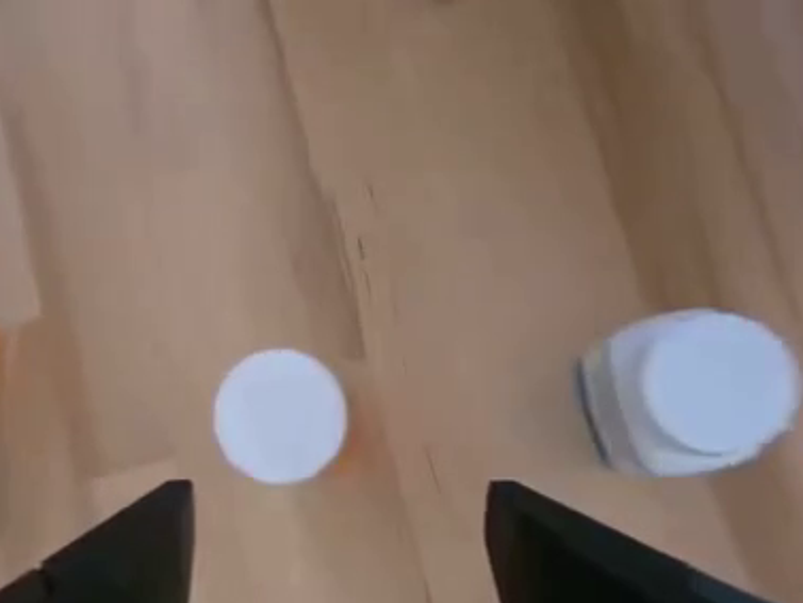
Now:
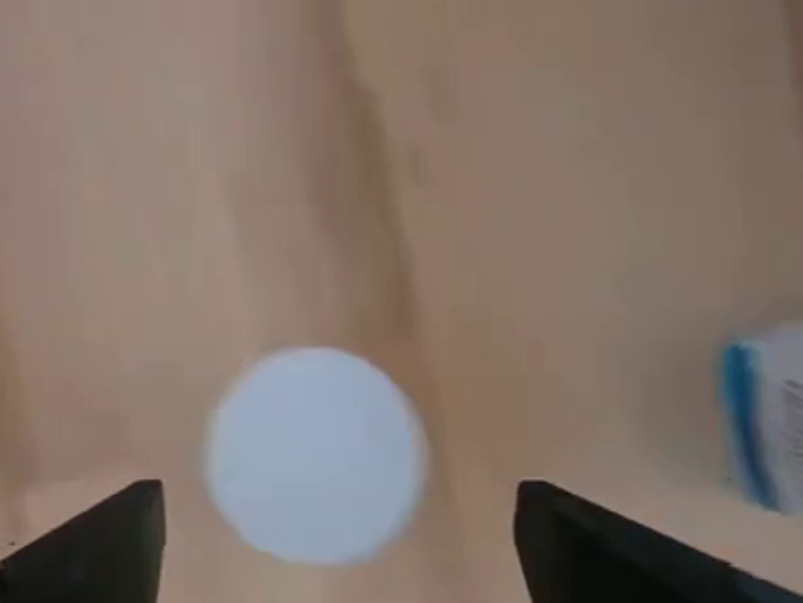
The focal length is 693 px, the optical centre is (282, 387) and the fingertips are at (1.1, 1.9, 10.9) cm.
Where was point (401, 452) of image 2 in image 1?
[336, 413]
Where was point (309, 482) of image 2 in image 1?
[279, 428]
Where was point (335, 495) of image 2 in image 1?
[295, 436]
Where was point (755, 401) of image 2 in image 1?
[589, 392]
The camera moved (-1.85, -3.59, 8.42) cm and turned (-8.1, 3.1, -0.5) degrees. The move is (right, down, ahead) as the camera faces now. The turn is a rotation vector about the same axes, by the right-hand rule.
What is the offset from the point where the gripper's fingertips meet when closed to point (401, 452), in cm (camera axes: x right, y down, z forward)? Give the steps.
Same point in image 1: (336, 413)
Lens distortion: small
Corrected for the turn = (336, 413) rotated by (8.1, -3.1, 0.5) degrees = (299, 315)
Disparity in y = 315 - 452 = -137 px
Pixels from centre = 315 - 387 = -72 px
Depth = (focal length · move down - pixels from centre · move ahead) / disparity = (693 · (-3.59) - (-72) · 8.42) / (-137) = (-2487.87 - (-606.24)) / (-137) = -1881.63 / (-137) = 13.7 cm
Right of the camera = (x - centre x) · depth / focal length = (401 - 282) · 13.7 / 693 = 2.4 cm
Down from the camera = (y - centre y) · depth / focal length = (452 - 387) · 13.7 / 693 = 1.3 cm
Offset = (right, down, depth) - fingertips = (2.4, 1.3, 13.7) - (1.1, 1.9, 10.9) = (1.3, -0.6, 2.8) cm
Is that point where the fingertips would close? no
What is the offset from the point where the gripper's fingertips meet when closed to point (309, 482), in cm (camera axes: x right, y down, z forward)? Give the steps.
Same point in image 1: (279, 428)
Lens distortion: small
Corrected for the turn = (279, 428) rotated by (8.1, -3.1, 0.5) degrees = (241, 330)
Disparity in y = 330 - 482 = -152 px
Pixels from centre = 330 - 387 = -57 px
Depth = (focal length · move down - pixels from centre · move ahead) / disparity = (693 · (-3.59) - (-57) · 8.42) / (-152) = (-2487.87 - (-479.94)) / (-152) = -2007.93 / (-152) = 13.2 cm
Right of the camera = (x - centre x) · depth / focal length = (309 - 282) · 13.2 / 693 = 0.5 cm
Down from the camera = (y - centre y) · depth / focal length = (482 - 387) · 13.2 / 693 = 1.8 cm
Offset = (right, down, depth) - fingertips = (0.5, 1.8, 13.2) - (1.1, 1.9, 10.9) = (-0.6, -0.1, 2.3) cm
Is that point where the fingertips would close? no
